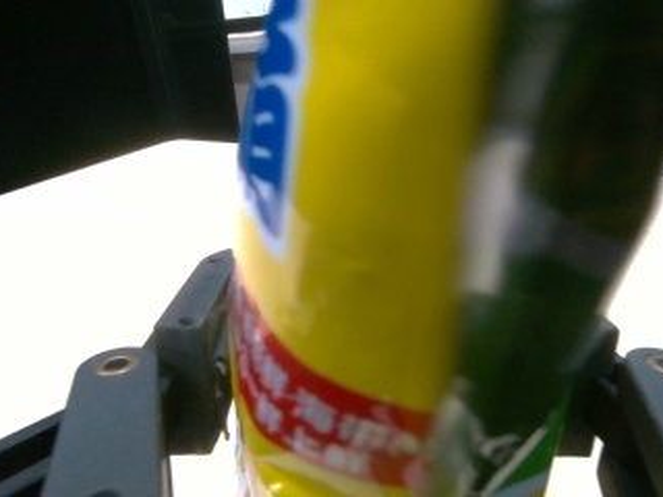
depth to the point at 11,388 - 8.7 in
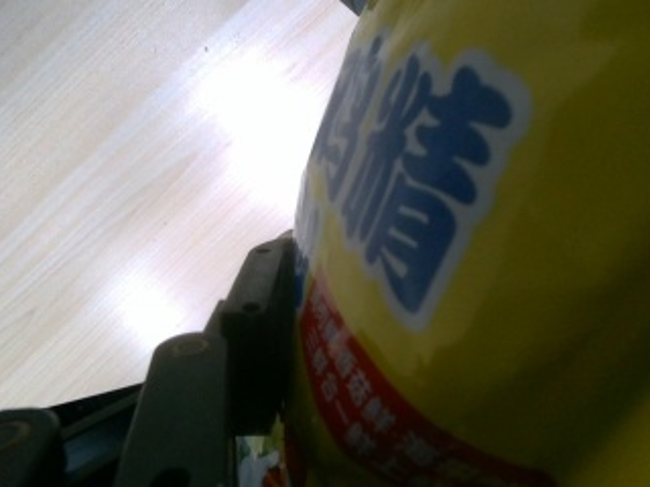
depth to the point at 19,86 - 7.1 in
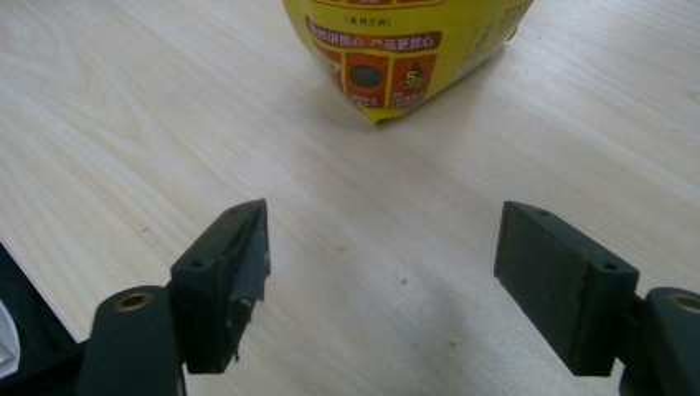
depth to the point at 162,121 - 6.5 in
